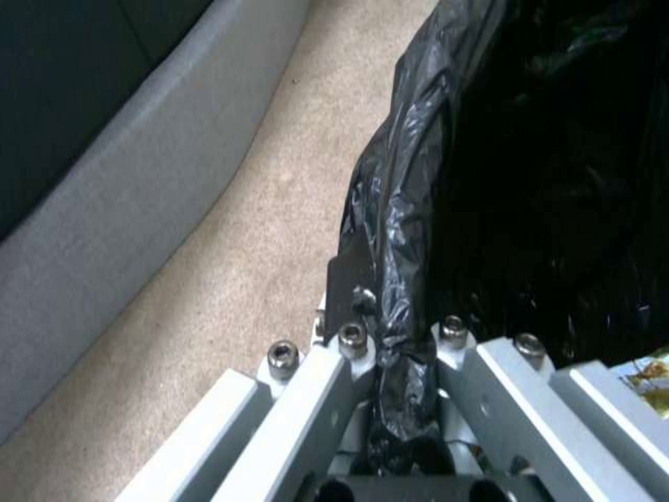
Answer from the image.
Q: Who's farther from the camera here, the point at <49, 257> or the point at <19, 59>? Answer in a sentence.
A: Comparing the point at <49, 257> with the point at <19, 59>, the object at greater depth is the point at <49, 257>.
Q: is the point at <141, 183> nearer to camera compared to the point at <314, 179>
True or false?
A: true
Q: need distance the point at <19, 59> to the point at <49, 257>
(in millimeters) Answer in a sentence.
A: Taking depth into account, the point at <19, 59> and the point at <49, 257> are 173mm apart.
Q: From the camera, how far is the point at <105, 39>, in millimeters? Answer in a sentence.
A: In this image, the depth of the point at <105, 39> is roughly 426mm.
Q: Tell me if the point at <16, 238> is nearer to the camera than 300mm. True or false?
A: false
